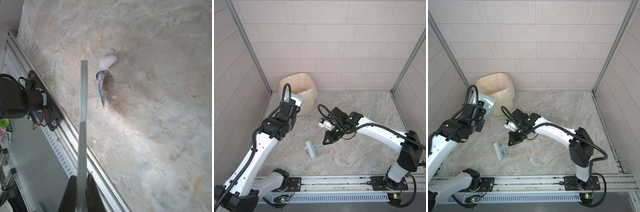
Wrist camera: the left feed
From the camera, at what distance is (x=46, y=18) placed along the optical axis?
0.315 m

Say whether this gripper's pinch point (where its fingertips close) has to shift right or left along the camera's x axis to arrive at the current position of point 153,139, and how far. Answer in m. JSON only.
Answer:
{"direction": "right", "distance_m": 0.101}

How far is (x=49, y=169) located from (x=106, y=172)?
0.231 m

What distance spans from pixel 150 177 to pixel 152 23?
242mm

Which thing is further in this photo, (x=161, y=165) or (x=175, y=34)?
(x=161, y=165)

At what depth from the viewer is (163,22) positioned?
209 mm

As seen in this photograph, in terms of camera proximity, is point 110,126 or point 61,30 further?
point 61,30

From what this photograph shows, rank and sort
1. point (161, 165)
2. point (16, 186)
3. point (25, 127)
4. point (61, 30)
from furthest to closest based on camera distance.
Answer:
point (16, 186)
point (25, 127)
point (61, 30)
point (161, 165)

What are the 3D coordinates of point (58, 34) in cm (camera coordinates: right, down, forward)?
(-12.4, -17.4, 30.1)

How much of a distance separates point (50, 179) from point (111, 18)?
46.8 centimetres

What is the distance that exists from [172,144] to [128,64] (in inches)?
5.68

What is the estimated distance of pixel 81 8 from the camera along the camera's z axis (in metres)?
0.266

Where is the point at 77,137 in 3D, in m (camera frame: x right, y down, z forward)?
(-0.077, 0.080, 0.306)

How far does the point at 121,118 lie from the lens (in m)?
0.251

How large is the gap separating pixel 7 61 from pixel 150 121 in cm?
56.3

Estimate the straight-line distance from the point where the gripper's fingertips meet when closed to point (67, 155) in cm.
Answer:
26.7

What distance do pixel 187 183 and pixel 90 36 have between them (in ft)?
0.992

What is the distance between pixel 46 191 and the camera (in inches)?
15.76

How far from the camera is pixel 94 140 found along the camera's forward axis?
0.936ft

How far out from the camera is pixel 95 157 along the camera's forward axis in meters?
0.288

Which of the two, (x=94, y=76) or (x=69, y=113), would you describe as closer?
(x=94, y=76)

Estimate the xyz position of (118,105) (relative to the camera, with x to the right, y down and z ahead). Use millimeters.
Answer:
(21, 1, 251)

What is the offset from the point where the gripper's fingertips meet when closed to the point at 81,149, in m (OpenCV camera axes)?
(0.003, -0.025, 0.002)

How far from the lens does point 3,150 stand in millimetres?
532

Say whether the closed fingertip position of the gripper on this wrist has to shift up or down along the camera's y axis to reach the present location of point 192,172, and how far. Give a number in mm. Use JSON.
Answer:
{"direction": "down", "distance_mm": 39}

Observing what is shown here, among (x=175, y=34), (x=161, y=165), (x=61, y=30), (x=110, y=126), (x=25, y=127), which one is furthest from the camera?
(x=25, y=127)

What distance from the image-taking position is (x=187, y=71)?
20.3 centimetres
